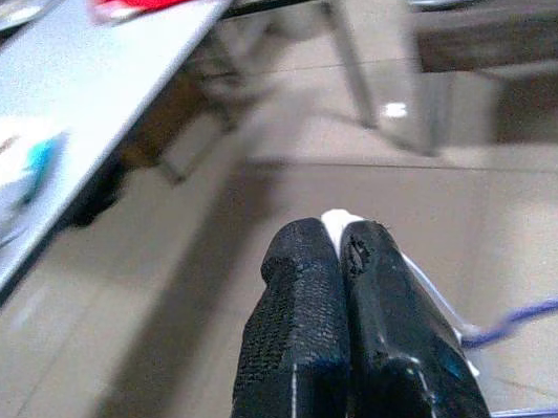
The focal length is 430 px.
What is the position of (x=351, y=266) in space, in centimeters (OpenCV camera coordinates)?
(1.3, 1.0, 7.4)

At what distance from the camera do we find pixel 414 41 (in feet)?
3.297

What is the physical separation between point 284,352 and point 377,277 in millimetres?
20

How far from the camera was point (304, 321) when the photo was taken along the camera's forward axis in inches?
2.39

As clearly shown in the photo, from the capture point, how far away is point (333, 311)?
6.3cm

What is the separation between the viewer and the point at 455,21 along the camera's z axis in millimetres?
948

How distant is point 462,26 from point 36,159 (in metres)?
0.896

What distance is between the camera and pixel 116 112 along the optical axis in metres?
0.582

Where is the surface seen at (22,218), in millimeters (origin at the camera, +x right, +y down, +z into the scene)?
(-289, 11, 489)

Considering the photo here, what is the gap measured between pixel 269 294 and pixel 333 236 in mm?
23

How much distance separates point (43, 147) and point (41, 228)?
13.5 centimetres

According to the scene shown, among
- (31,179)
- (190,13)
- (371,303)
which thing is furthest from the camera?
(190,13)

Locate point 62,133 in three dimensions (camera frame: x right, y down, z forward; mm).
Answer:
(-303, -106, 606)

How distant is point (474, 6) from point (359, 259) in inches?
42.44

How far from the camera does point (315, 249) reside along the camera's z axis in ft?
0.257

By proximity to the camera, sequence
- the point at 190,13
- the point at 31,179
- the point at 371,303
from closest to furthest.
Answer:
the point at 371,303
the point at 31,179
the point at 190,13

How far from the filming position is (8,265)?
0.439 m

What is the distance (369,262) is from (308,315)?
0.055 feet

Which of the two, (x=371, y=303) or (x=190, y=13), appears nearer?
(x=371, y=303)

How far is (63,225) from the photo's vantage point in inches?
18.81

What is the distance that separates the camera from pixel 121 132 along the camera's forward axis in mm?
541

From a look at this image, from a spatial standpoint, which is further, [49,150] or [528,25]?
[528,25]

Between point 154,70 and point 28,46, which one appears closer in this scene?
point 154,70
